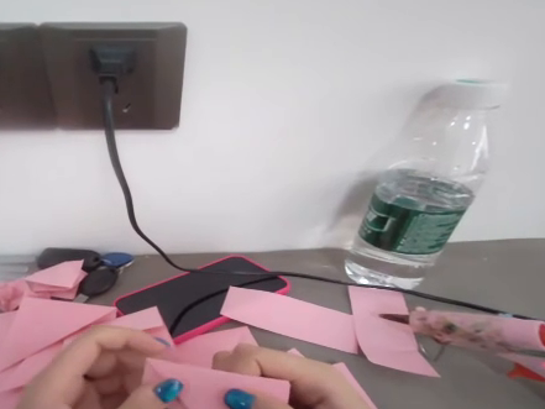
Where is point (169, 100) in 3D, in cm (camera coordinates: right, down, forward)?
(-6.7, -9.2, 25.1)

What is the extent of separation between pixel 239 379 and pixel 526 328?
0.179 m

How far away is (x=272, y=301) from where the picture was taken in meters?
0.333

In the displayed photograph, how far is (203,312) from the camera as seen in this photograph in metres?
0.349

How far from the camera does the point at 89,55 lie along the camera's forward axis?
0.207 meters

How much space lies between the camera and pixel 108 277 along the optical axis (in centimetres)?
32.5

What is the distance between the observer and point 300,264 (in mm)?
408

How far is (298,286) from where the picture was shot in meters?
0.361

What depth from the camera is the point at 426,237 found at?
1.121 ft

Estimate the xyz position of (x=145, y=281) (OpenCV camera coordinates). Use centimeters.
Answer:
(-11.4, 9.5, 33.8)

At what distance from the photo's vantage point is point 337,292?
0.366m

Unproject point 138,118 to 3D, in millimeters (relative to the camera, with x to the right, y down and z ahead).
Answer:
(-89, -79, 254)

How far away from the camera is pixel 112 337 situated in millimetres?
188
